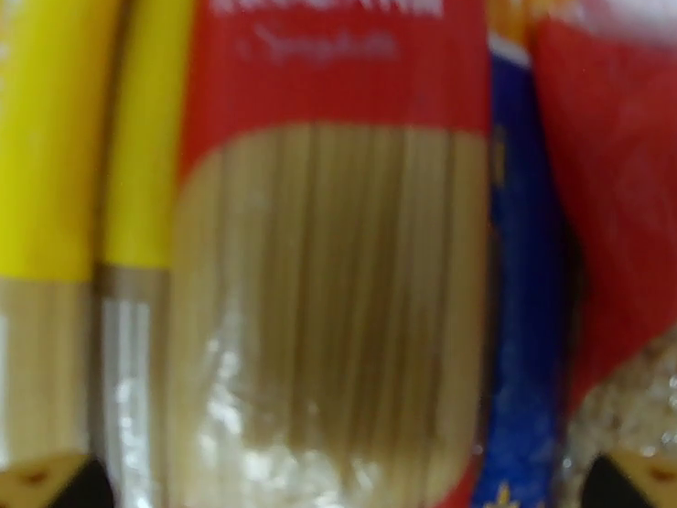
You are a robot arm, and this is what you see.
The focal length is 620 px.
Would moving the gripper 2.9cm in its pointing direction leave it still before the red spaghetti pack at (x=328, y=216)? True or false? true
